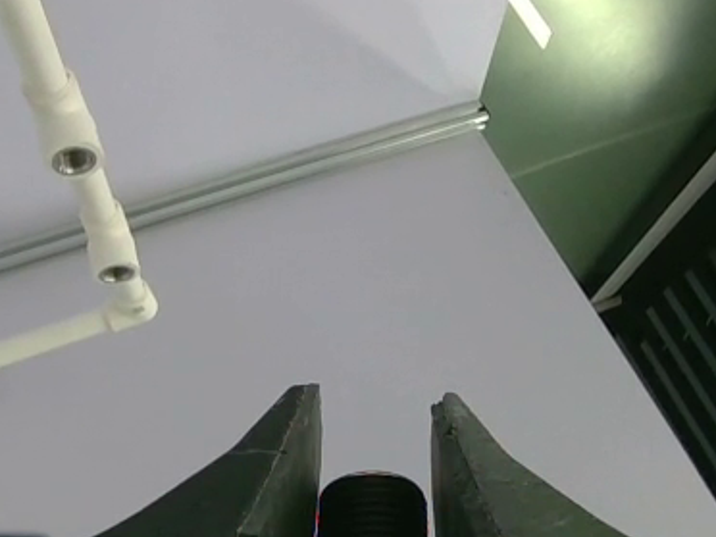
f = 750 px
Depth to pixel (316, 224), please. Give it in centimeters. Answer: 103.4
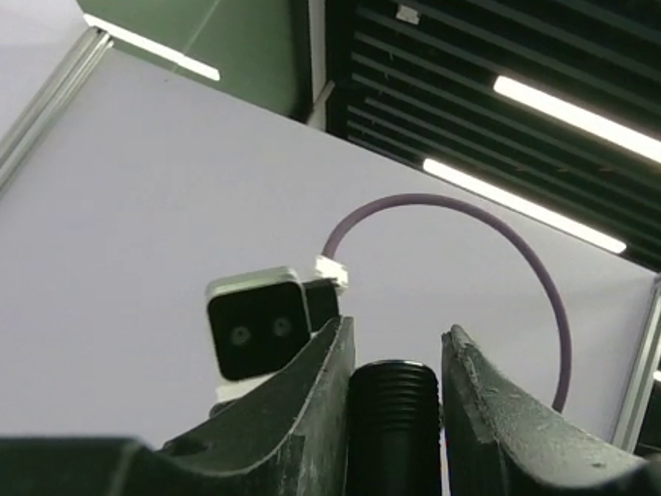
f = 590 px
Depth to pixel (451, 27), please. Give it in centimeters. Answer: 214.3
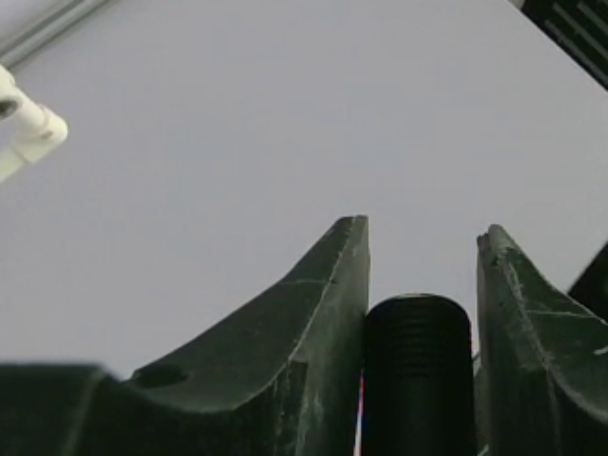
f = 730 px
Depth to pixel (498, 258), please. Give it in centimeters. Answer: 11.8
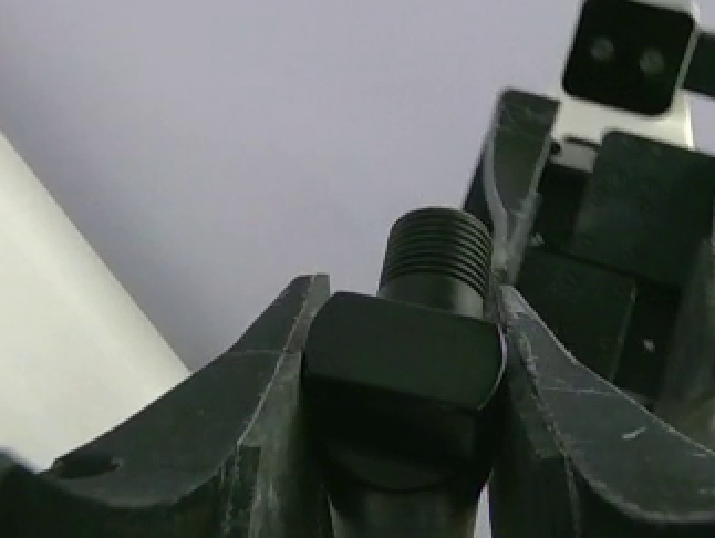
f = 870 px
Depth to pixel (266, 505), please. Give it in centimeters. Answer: 7.7
